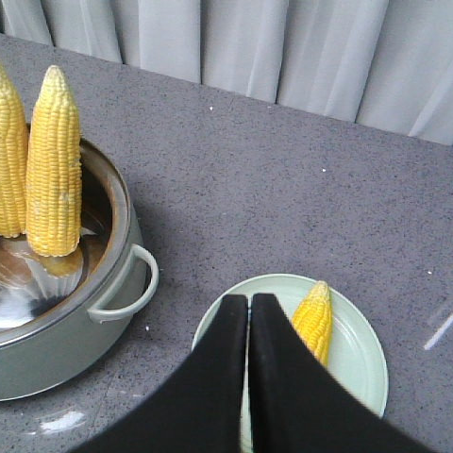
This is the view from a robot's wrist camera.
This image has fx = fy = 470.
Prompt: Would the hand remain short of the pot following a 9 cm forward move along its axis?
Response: yes

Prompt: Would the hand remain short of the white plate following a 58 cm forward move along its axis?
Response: no

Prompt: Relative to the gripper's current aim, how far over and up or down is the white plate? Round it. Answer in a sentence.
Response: To center the white plate on the tool axis, the gripper moves 11 cm right and 24 cm down.

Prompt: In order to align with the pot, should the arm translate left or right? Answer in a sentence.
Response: To line up with the pot, the gripper must shift left.

